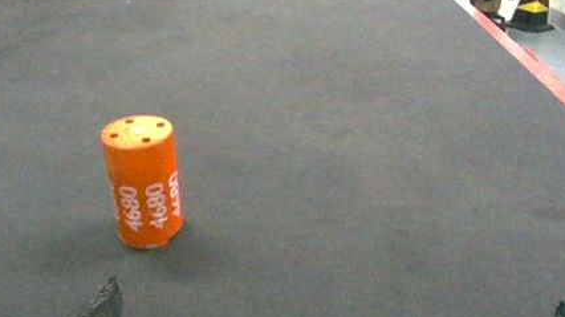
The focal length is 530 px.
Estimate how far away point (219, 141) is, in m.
0.512
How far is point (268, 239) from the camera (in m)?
0.377
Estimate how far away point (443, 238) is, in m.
0.384
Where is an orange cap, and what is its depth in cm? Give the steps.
Location: (141, 183)
Edge pixels: (136, 116), (148, 248)
Size in pixels = sqrt((148 - 136)^2 + (248 - 116)^2) = 133 px
Real size ≈ 9.0 cm
Depth = focal length * real size / size in pixels = 530 * 9.0 / 133 = 35.9 cm
